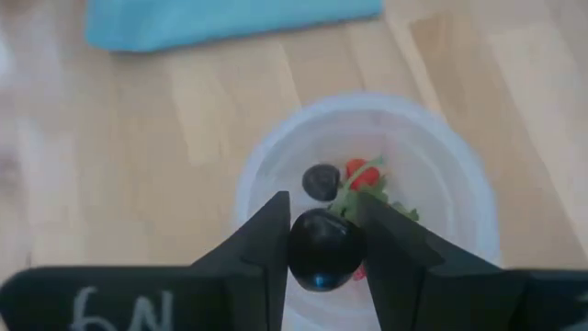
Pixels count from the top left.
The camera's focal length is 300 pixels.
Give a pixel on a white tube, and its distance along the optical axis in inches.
White tube not visible.
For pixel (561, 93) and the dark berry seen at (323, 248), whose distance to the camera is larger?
Pixel (561, 93).
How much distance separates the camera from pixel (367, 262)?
3.6 inches.
